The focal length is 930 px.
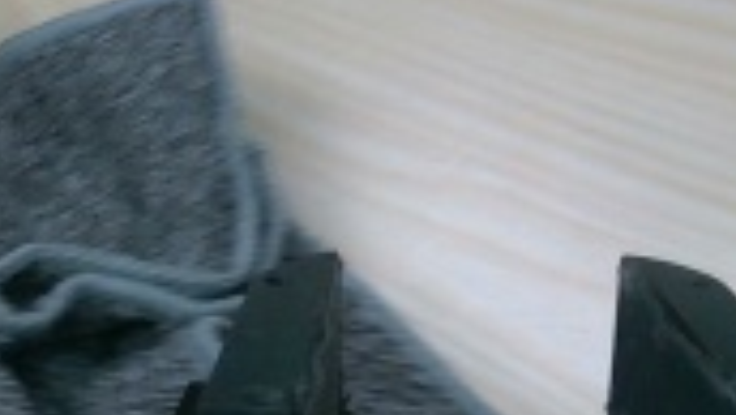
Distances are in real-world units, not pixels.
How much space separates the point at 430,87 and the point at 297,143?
1.68 inches

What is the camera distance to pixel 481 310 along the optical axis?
0.748 ft

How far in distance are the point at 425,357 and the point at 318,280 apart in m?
0.118

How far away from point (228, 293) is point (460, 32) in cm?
11.9

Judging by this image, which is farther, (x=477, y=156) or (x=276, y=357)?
(x=477, y=156)

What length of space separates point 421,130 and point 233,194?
0.209ft

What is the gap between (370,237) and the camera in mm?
248

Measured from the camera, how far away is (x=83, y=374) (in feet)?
0.716

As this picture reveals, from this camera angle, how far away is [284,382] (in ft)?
0.252

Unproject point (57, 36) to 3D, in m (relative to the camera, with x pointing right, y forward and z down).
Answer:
(-0.080, 0.247, -0.044)

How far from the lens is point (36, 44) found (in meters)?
0.248

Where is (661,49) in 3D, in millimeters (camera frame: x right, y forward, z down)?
(86, 272, -46)

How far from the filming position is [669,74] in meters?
0.265

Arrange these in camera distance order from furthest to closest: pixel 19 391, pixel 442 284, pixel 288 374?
1. pixel 442 284
2. pixel 19 391
3. pixel 288 374

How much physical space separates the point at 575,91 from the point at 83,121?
136 mm

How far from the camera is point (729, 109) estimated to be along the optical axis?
0.832ft

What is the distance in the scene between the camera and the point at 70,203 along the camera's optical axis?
0.810 feet

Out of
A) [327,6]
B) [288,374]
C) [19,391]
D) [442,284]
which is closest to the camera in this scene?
[288,374]

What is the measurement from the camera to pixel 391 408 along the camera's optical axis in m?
0.205

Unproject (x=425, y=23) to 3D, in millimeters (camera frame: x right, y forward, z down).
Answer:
(19, 296, -57)

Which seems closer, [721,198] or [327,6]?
[721,198]

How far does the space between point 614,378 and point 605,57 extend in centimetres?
18.5
